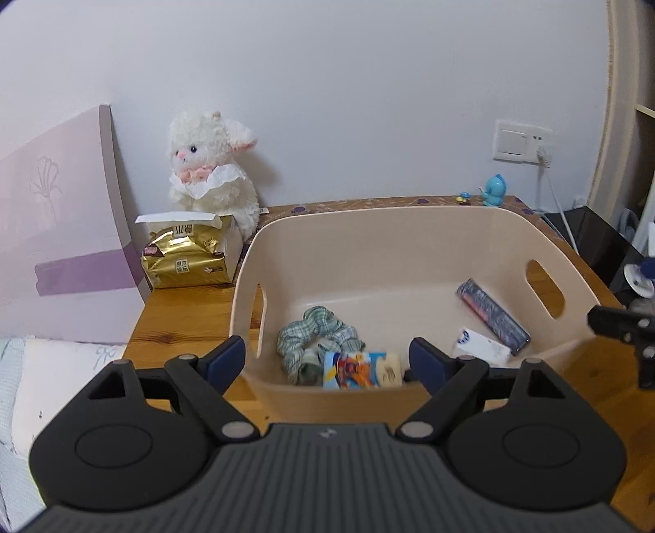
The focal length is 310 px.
Please determine whether the surface at (425,422) is closer to the camera than the surface at (86,176). Answer in JSON. -> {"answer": true}
which of the surface at (118,185) and the surface at (281,50) does the camera see from farther away
Answer in JSON. -> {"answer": "surface at (118,185)"}
What's the camera depth reading for the surface at (559,254)? Report lengths in cm. Roughly is fine. Answer in JSON. -> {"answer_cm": 24}
